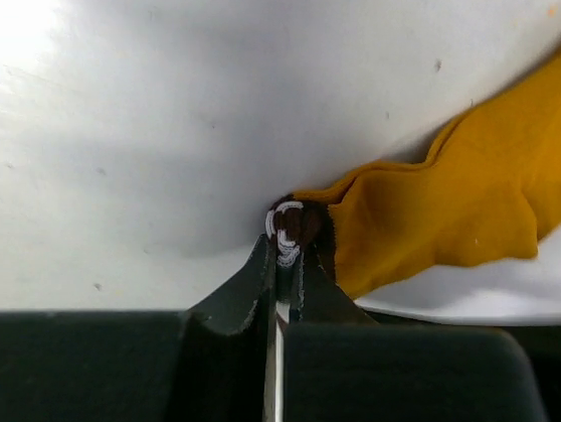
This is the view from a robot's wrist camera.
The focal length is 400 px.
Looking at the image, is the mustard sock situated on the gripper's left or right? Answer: Right.
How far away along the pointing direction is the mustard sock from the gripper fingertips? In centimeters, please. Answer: 3.0 centimeters.
